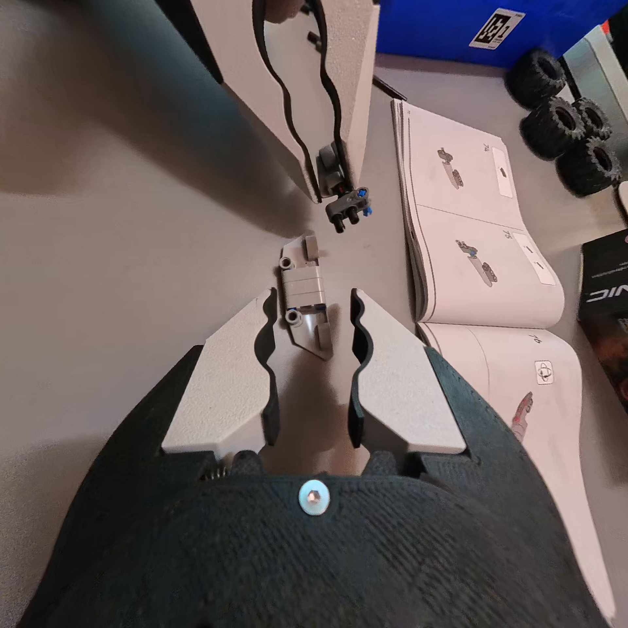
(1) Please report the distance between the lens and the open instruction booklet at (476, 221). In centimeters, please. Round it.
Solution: 22cm
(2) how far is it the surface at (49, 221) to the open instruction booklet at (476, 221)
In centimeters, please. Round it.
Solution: 28cm
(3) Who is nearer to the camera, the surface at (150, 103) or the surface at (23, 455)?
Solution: the surface at (23, 455)
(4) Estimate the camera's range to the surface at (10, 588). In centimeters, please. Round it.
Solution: 10cm
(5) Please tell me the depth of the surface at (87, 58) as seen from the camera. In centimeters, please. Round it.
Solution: 15cm
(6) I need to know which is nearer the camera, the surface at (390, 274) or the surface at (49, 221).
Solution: the surface at (49, 221)
